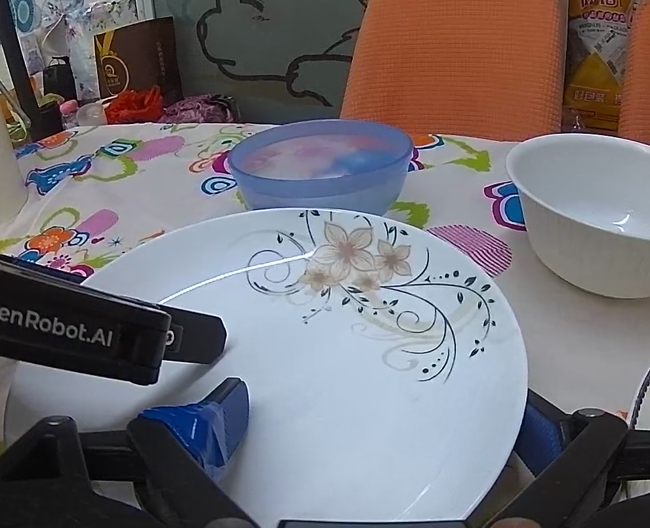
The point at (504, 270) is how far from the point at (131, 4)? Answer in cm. 182.3 cm
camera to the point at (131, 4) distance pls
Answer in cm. 153.9 cm
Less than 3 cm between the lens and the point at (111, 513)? no
